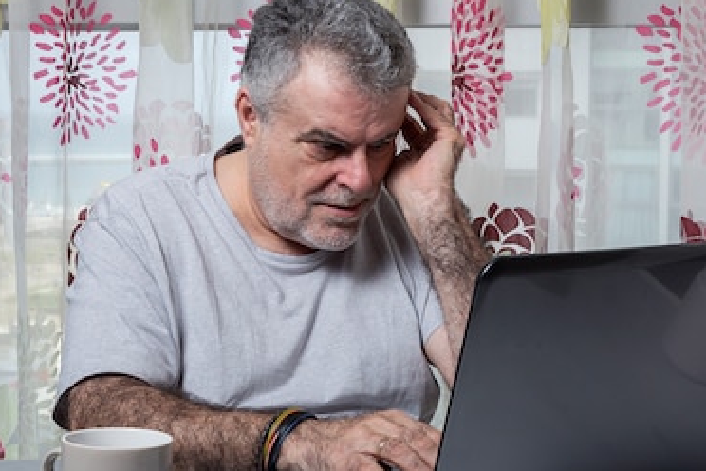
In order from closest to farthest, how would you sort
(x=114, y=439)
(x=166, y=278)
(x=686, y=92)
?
(x=114, y=439), (x=166, y=278), (x=686, y=92)

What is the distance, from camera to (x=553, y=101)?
2.11m

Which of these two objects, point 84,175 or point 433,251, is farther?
point 84,175

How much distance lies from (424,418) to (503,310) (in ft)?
2.72

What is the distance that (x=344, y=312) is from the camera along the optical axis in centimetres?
173

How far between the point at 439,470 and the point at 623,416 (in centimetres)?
19

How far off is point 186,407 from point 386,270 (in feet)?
1.34

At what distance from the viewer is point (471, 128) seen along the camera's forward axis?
2139 mm

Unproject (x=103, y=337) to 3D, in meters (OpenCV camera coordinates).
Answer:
(-0.28, 0.11, 1.57)

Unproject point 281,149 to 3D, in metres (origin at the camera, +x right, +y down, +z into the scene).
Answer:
(-0.09, -0.10, 1.66)

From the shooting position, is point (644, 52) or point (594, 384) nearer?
point (594, 384)

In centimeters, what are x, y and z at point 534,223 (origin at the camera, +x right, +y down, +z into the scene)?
(28, -2, 217)

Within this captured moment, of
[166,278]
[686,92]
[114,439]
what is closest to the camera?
[114,439]

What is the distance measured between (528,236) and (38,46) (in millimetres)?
844

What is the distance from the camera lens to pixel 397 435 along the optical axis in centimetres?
126

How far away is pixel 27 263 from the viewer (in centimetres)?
225

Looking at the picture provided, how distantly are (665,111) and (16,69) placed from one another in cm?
102

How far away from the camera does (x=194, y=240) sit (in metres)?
1.69

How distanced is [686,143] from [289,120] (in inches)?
28.9

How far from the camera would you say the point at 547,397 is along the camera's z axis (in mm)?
1066

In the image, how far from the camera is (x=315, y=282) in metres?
1.73

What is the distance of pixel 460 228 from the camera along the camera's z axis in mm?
1773

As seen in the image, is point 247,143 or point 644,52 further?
point 644,52
